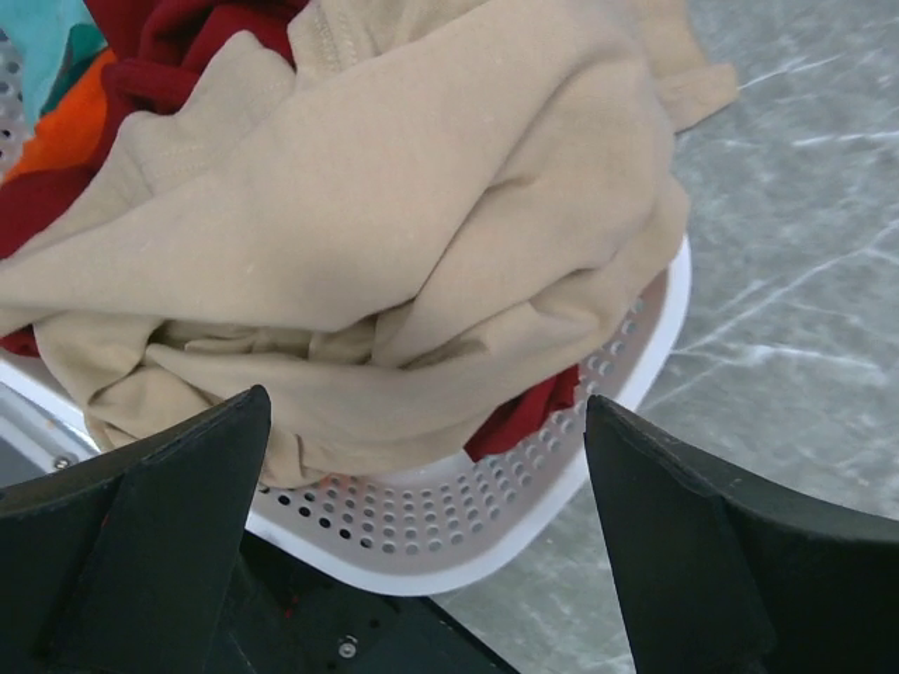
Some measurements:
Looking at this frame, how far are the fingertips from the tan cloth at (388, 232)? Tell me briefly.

5.7 cm.

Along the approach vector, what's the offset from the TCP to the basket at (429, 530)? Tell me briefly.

Close to 2.5 cm.

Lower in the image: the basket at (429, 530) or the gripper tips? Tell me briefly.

The basket at (429, 530) is lower in the image.

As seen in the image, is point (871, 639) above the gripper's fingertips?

No.

